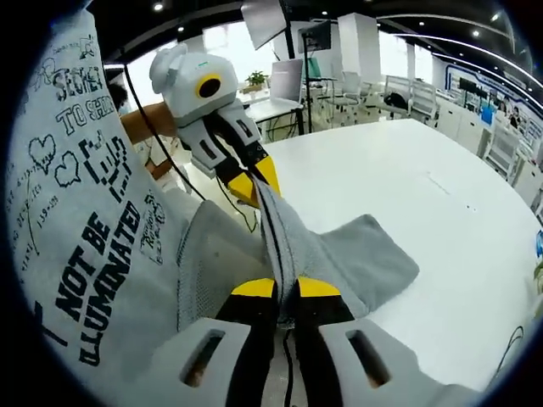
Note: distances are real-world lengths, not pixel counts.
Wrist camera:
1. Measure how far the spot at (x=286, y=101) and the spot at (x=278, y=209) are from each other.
About 85.8 centimetres, straight-line.
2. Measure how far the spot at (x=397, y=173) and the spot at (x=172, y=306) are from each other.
About 64.2 centimetres, straight-line.
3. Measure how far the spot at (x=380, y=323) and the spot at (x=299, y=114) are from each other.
About 102.4 centimetres, straight-line.
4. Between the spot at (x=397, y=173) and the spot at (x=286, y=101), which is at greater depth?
The spot at (x=286, y=101) is farther.
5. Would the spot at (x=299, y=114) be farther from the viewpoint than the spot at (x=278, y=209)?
yes
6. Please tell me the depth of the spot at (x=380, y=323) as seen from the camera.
Depth: 21.5 centimetres.
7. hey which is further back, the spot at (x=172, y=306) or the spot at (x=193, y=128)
Probably the spot at (x=193, y=128).
